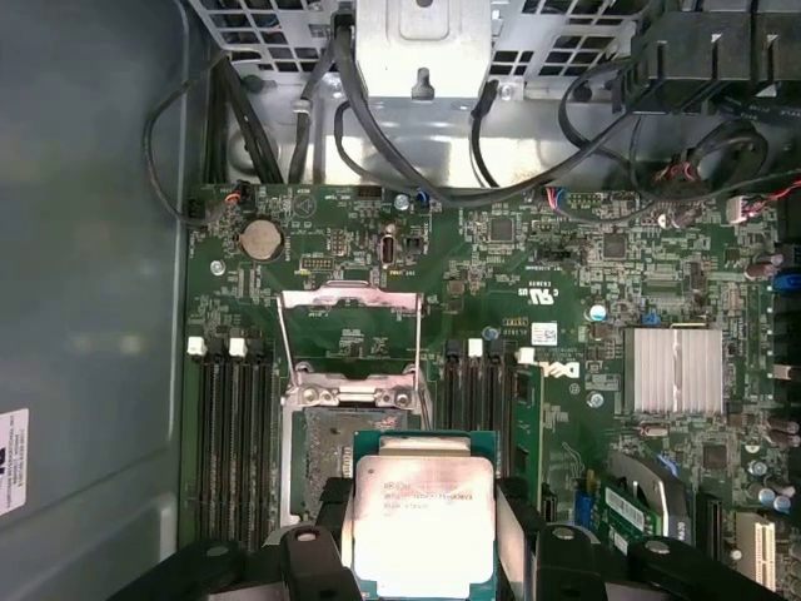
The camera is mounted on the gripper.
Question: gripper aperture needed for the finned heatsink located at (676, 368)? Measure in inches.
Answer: The finned heatsink located at (676, 368) is approximately 1.8 in in width.

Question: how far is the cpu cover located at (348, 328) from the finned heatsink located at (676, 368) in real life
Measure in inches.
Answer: The segment joining the finned heatsink located at (676, 368) and the cpu cover located at (348, 328) has a length of 6.4 in.

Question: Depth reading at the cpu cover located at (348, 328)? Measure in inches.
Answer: The cpu cover located at (348, 328) sits 10.0 in from the camera.

